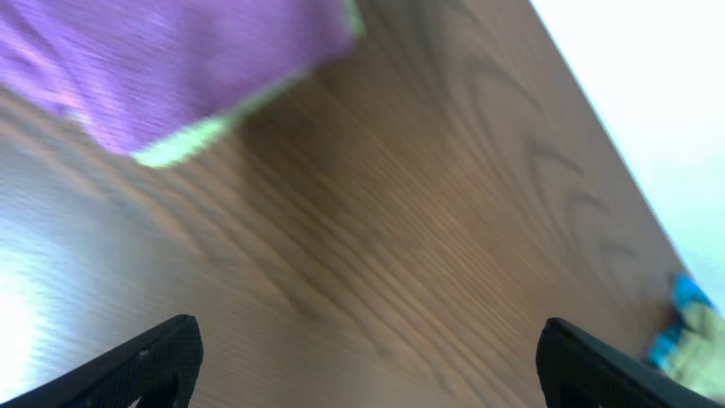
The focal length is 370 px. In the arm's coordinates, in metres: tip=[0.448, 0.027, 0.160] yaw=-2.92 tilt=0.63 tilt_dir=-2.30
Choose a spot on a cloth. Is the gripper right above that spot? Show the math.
Cloth: at (152, 68)
Where the gripper would land: (230, 231)
Offset right in the image ≈ -0.043 m
Offset up in the image ≈ 0.082 m
Image right, in the arm's axes = (cos(yaw), sin(yaw)) = (cos(-2.92), sin(-2.92)) = (-0.976, -0.220)
Image up, in the arm's axes = (-sin(yaw), cos(yaw)) = (0.220, -0.976)
Move = offset right × image right + offset up × image up = -0.043 × (-0.976, -0.220) + 0.082 × (0.220, -0.976) = (0.060, -0.071) m
Goal = tip + move = (0.448, 0.027) + (0.060, -0.071) = (0.508, -0.044) m
Length of the move = √(0.060² + (-0.071)²) = 0.093 m
Lined up (within 0.02 m)? 0.093 ≥ 0.02, so no
